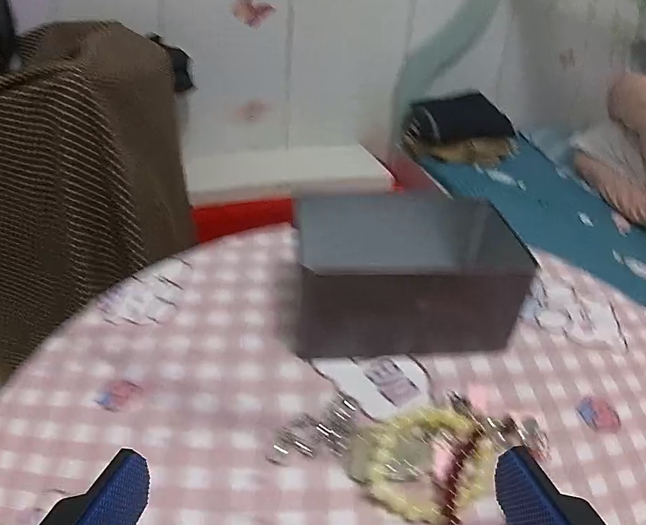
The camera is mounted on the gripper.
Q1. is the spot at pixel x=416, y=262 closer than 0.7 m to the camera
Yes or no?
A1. Yes.

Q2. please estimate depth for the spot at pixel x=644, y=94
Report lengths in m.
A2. 1.082

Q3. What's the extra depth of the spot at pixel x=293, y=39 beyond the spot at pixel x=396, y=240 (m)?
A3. 0.961

